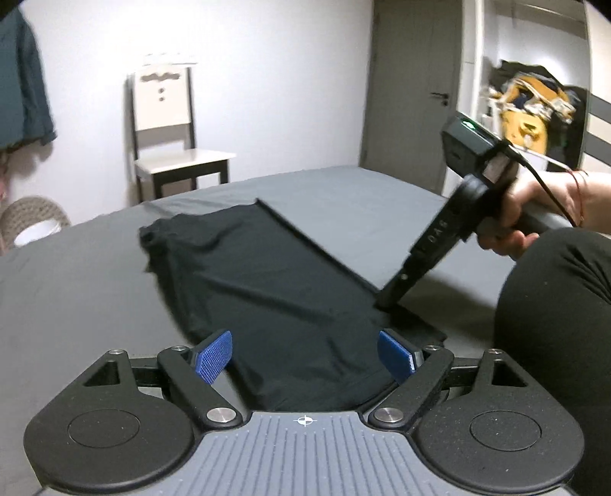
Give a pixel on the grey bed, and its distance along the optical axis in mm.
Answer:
(363,198), 646 mm

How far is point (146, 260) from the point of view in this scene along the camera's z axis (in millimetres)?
353

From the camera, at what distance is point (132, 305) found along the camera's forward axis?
279mm

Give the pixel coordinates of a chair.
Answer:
[172,153]

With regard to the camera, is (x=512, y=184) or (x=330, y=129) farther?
(x=330, y=129)

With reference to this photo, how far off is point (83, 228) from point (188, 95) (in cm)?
124.4

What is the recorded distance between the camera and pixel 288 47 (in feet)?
5.20

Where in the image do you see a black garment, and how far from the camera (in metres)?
(275, 282), 0.330 metres

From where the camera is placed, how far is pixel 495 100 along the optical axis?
2026 millimetres

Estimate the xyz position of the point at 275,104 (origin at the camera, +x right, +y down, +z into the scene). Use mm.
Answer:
(-206, -1128, 1770)

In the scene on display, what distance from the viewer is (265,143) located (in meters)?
1.87

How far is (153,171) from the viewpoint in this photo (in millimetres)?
993

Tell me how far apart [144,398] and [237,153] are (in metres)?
1.90

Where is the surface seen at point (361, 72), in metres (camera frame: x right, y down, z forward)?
(0.524, -1.798, 2.177)

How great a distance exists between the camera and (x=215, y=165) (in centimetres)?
118.4

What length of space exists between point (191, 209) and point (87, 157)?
3.857 feet

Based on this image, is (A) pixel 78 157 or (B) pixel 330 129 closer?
(A) pixel 78 157

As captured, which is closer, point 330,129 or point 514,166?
point 514,166

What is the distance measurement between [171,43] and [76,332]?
5.276 feet

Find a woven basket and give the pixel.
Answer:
[31,221]

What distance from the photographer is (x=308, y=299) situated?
309 millimetres
